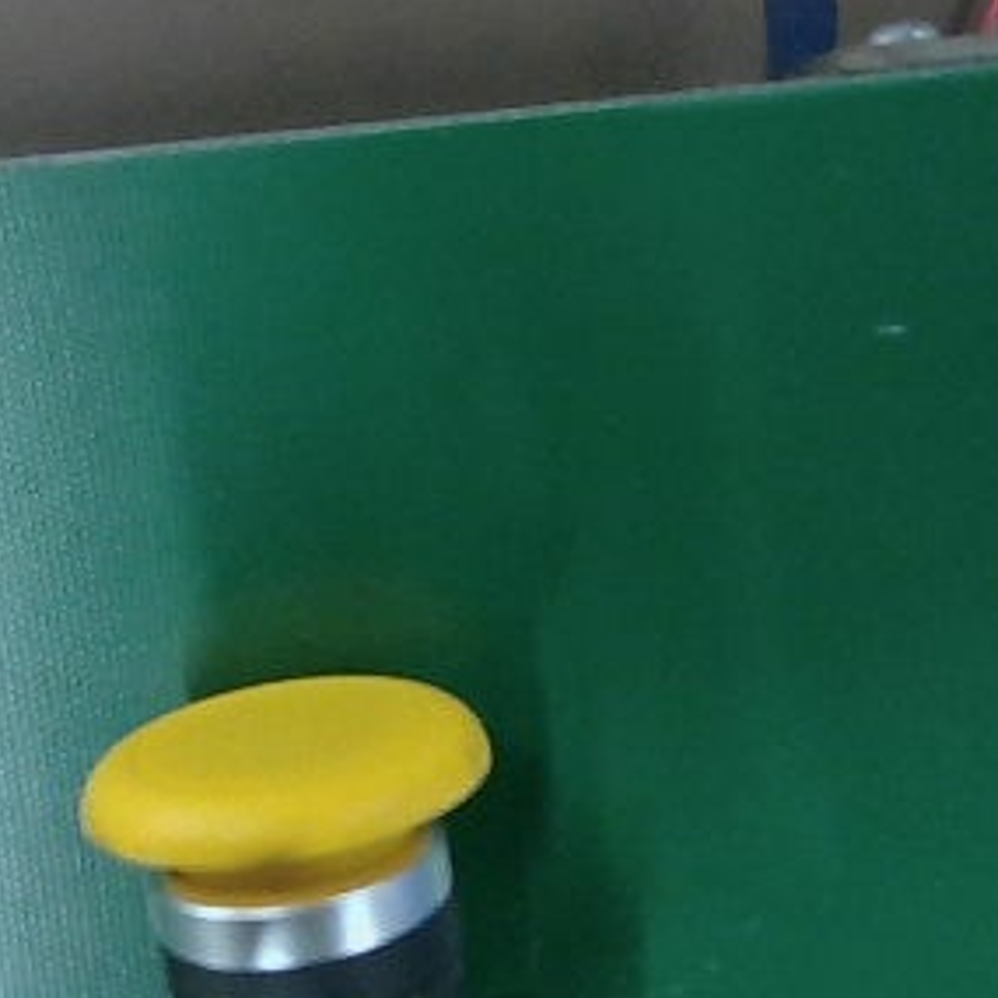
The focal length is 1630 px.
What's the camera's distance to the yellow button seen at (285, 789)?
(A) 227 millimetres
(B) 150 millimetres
(B) 150 millimetres
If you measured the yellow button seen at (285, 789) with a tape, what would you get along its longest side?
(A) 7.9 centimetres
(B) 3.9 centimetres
(B) 3.9 centimetres
